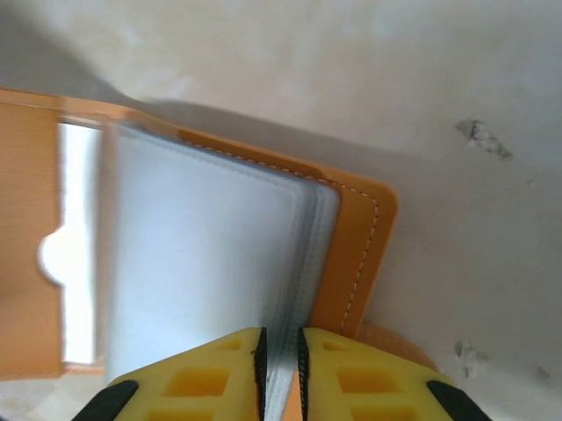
Identify the one closer to the camera: pixel x=298, y=401 or pixel x=418, y=88.
Answer: Pixel x=418, y=88
Identify the one closer to the camera: pixel x=259, y=357 or pixel x=67, y=234.
Answer: Pixel x=259, y=357
What depth would a depth sensor at the camera report for pixel x=361, y=171 in inches? Round it.
Answer: About 3 in
